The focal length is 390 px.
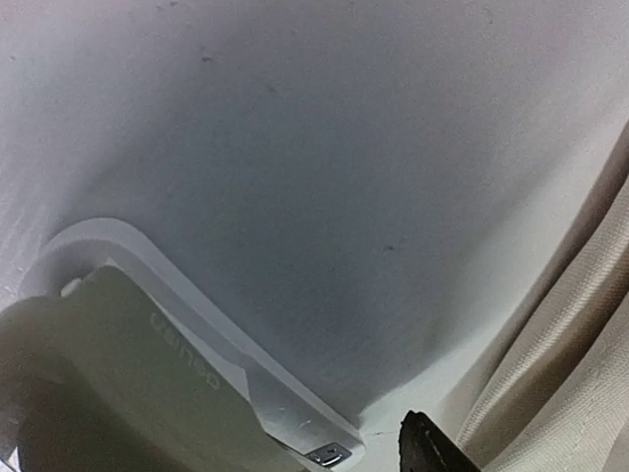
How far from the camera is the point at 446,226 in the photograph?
0.07m

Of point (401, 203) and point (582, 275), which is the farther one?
point (582, 275)

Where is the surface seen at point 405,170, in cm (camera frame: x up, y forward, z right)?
(1.1, 6.5, 1.6)

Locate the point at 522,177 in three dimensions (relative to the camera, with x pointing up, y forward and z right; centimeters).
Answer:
(1.2, 7.3, 4.4)

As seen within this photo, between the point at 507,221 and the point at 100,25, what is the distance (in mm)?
84

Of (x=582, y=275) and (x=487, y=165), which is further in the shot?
(x=582, y=275)

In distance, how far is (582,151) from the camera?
74 millimetres

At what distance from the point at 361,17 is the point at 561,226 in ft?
0.23

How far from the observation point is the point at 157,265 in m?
0.06

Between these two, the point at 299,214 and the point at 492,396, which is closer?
the point at 299,214

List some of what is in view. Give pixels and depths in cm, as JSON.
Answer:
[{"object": "white flat case", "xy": [300, 418], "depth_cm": 8.9}]

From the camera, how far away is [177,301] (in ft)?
0.22

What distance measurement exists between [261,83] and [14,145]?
0.04 metres

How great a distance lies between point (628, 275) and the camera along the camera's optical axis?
9.1 cm

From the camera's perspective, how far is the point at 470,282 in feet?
0.27

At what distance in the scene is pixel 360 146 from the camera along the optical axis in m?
0.06

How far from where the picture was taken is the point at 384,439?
108 mm
